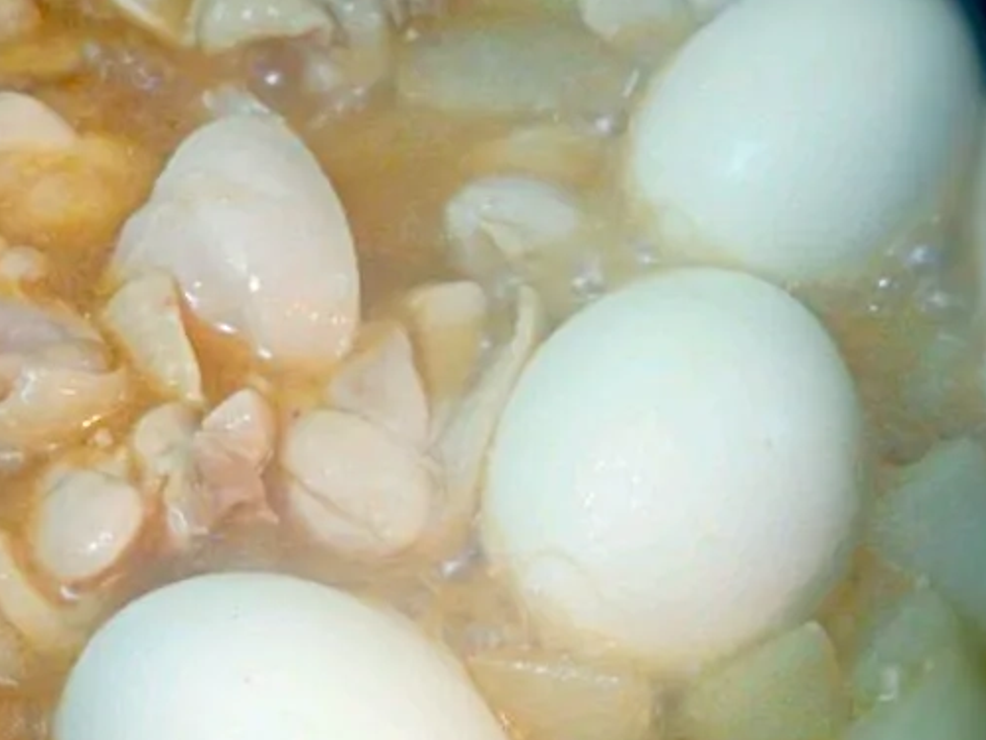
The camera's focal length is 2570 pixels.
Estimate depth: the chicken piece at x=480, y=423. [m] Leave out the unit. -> 0.297
